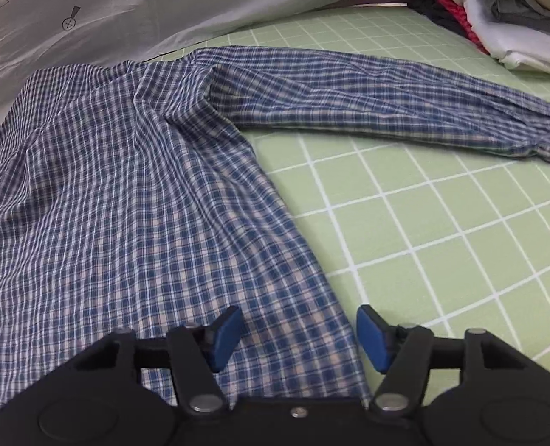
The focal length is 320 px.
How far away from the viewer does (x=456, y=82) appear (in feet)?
0.882

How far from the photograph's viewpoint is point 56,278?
20.5cm

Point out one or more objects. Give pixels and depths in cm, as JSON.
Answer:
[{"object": "smooth green grid-lined mat", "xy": [464, 237], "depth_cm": 17.4}]

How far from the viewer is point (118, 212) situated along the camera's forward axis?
0.766 feet

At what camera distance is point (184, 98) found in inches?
9.87

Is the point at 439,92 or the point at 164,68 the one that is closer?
the point at 439,92

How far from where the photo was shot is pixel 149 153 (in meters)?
0.263

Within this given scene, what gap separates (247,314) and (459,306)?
0.118 meters

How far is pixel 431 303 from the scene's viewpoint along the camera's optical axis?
0.155m

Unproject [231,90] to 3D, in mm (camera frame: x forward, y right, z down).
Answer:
(256, -39, -115)

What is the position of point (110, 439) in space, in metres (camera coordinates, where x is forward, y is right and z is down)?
(0.041, -0.031, 0.038)

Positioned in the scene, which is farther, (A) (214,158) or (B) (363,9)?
(B) (363,9)

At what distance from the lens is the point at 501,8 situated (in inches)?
10.20

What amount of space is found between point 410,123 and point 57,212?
319mm

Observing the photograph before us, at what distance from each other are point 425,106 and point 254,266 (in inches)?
7.67

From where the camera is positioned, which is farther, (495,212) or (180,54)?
(180,54)

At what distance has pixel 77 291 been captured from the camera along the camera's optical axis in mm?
195

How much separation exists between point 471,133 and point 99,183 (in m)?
0.327
